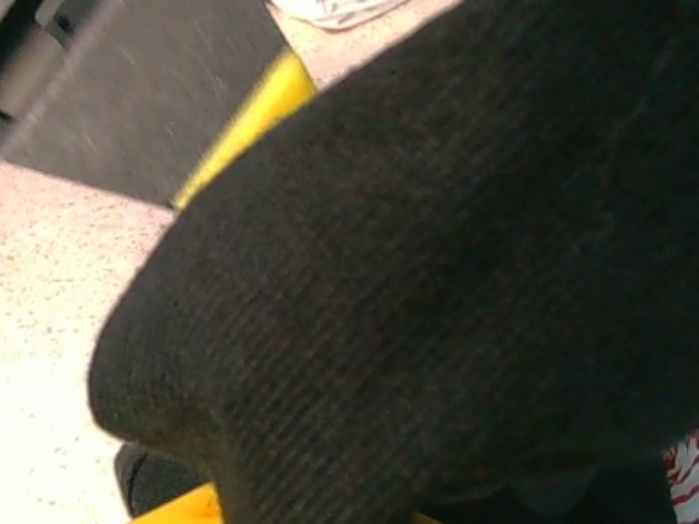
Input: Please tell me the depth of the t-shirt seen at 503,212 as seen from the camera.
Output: The t-shirt seen at 503,212 appears at a camera distance of 4.7 centimeters.
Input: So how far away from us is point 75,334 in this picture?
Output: From where the picture was taken, point 75,334 is about 39.8 centimeters away.
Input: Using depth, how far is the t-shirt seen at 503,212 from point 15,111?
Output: The distance from the t-shirt seen at 503,212 to point 15,111 is 11.2 centimeters.
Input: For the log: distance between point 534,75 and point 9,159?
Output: The Euclidean distance from point 534,75 to point 9,159 measures 10.3 centimeters.
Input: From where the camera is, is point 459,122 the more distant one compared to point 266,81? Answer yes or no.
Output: No.
